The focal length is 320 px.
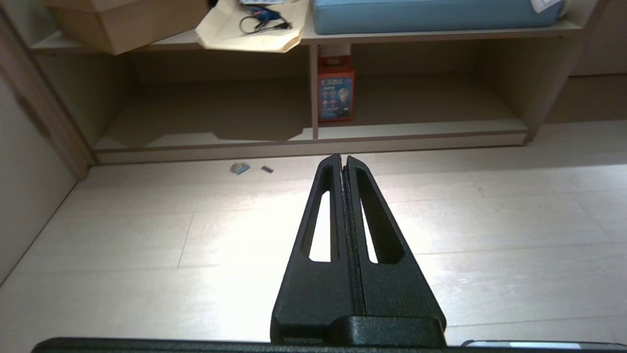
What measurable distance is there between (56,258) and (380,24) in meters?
1.134

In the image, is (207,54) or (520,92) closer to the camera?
(520,92)

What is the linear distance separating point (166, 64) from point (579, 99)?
6.260 ft

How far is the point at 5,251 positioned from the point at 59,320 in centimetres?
27.1

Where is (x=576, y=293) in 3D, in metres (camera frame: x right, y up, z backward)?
(0.657, -0.287, -0.785)

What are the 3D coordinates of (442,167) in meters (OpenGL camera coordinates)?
(0.459, 0.042, -1.139)

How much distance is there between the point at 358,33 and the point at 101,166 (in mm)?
1018

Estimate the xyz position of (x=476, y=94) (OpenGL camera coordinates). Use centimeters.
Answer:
(69.8, 36.3, -135.6)

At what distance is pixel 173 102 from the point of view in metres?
1.341

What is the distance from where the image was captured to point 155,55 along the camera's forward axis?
4.539 feet

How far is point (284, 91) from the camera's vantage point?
54.74 inches

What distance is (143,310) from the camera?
2.520ft

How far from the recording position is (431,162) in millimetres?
1158

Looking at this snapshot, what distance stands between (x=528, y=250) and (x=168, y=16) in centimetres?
121.4

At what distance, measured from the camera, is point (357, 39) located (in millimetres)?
919

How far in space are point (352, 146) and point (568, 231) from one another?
0.711 m

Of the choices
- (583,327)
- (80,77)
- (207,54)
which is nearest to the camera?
(583,327)

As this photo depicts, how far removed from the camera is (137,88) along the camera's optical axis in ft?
4.640

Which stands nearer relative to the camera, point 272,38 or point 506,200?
point 272,38

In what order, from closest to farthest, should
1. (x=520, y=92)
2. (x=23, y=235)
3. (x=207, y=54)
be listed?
(x=23, y=235) < (x=520, y=92) < (x=207, y=54)

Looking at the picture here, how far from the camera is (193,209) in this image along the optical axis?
1.004m

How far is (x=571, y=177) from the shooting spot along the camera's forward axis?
1.092 meters

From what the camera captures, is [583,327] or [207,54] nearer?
[583,327]
